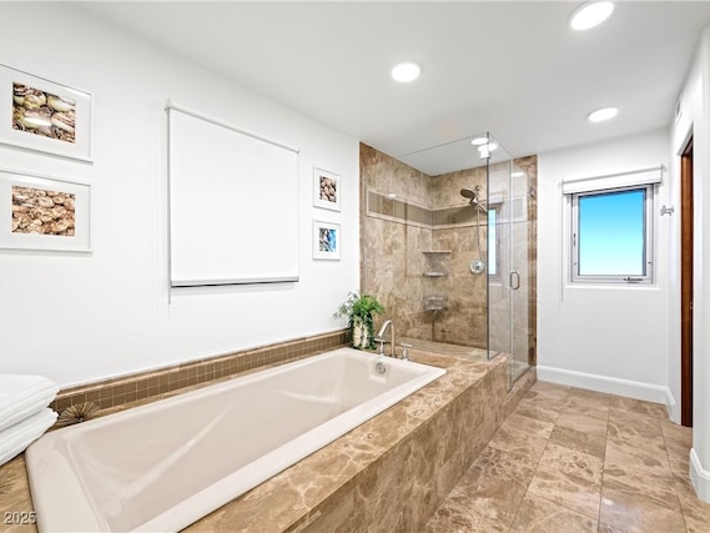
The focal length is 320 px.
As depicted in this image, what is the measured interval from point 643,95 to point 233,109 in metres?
2.74

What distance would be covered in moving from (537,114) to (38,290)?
10.4ft

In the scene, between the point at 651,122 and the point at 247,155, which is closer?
the point at 247,155

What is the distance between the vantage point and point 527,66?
181 centimetres

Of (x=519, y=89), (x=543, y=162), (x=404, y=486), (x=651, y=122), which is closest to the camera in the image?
(x=404, y=486)

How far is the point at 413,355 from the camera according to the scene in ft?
8.21

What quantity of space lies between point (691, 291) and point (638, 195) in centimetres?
108

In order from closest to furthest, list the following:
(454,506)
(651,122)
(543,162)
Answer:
(454,506) < (651,122) < (543,162)

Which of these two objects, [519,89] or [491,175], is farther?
[491,175]

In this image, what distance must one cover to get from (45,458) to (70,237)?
877 millimetres

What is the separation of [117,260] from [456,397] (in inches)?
73.3

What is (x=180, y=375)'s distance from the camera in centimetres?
177

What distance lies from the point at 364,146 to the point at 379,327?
1.74 m

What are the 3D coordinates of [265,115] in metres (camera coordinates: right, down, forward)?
(-0.61, -1.04, 2.22)

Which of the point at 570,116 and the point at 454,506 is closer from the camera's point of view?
the point at 454,506

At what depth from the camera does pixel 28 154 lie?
1.37 metres

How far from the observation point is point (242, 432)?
1802mm

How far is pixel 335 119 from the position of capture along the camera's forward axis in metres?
2.54

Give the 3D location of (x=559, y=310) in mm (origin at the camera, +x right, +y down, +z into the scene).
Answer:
(2090, 444, 3151)

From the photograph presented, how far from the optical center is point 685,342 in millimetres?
2205

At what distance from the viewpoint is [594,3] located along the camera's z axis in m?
1.36

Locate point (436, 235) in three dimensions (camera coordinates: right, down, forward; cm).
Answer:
(87, -33, 334)

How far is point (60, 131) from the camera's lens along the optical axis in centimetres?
144
